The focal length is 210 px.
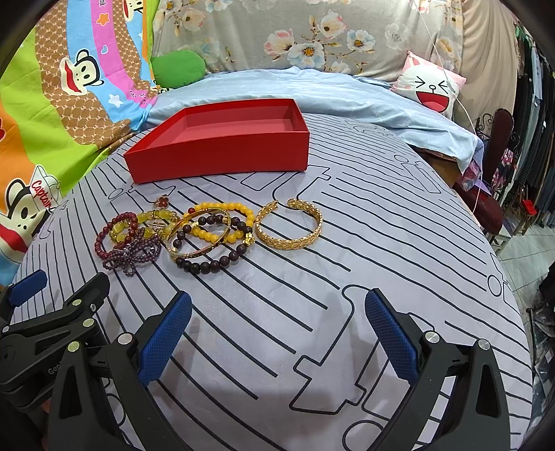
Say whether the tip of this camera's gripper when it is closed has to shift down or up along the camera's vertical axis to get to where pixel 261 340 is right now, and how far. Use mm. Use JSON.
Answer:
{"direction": "down", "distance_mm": 30}

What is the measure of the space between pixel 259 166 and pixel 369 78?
1.263m

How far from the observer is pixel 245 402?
0.300ft

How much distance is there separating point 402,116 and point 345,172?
18.20 inches

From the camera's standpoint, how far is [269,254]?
0.559 ft

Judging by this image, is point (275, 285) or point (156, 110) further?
point (156, 110)

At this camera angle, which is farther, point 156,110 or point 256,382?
point 156,110

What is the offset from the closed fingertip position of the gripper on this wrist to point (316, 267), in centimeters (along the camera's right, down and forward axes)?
(2.8, -1.0, 3.0)

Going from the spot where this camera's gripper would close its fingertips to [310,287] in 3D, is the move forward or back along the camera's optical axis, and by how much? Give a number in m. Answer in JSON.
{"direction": "forward", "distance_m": 0.019}

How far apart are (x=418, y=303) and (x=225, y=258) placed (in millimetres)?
152

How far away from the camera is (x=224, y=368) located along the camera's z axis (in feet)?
0.351

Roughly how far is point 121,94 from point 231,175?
0.635m

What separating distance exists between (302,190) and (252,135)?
8.3 cm

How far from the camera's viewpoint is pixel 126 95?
47.7 centimetres

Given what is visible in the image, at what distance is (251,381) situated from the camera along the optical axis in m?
0.102

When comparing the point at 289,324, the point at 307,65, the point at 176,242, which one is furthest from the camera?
the point at 307,65

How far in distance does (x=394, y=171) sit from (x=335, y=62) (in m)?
1.197

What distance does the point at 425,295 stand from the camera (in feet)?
0.442

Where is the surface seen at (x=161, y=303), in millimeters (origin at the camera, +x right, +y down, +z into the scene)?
(-87, 52, 137)

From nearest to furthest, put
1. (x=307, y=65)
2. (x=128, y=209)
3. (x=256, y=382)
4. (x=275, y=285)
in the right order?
(x=256, y=382) < (x=275, y=285) < (x=128, y=209) < (x=307, y=65)

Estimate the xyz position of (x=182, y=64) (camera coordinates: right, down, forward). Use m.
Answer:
(-0.536, -0.937, 0.826)

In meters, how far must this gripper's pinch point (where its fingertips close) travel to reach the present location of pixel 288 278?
0.026

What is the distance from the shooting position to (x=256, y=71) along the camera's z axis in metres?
0.970

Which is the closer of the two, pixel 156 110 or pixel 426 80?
pixel 156 110

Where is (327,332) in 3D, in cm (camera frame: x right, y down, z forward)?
(3.1, 6.3, 12.3)

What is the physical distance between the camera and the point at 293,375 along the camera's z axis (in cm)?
10.4

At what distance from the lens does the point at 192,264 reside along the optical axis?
15.6 centimetres
